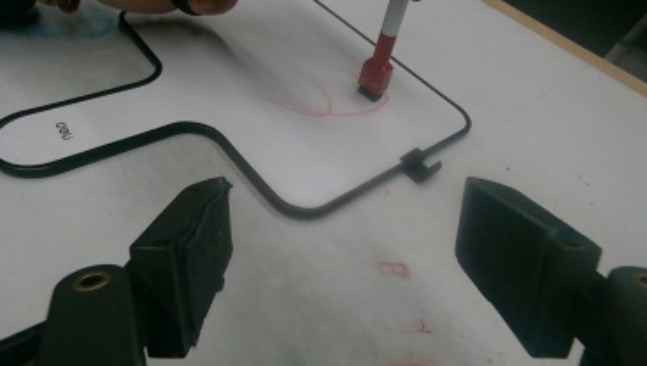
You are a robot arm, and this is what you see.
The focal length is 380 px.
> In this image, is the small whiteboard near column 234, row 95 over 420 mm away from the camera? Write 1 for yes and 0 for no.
0
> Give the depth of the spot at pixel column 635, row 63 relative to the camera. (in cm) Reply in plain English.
The z-distance from the camera to the spot at pixel column 635, row 63 is 134.3 cm.
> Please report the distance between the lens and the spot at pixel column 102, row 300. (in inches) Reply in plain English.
The spot at pixel column 102, row 300 is at a depth of 2.4 in.
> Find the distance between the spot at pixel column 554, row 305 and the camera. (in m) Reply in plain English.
The spot at pixel column 554, row 305 is at a depth of 0.075 m.
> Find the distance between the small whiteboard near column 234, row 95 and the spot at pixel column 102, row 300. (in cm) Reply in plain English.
As the crow flies, the small whiteboard near column 234, row 95 to the spot at pixel column 102, row 300 is 17.4 cm.
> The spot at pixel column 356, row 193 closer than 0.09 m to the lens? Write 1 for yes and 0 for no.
0
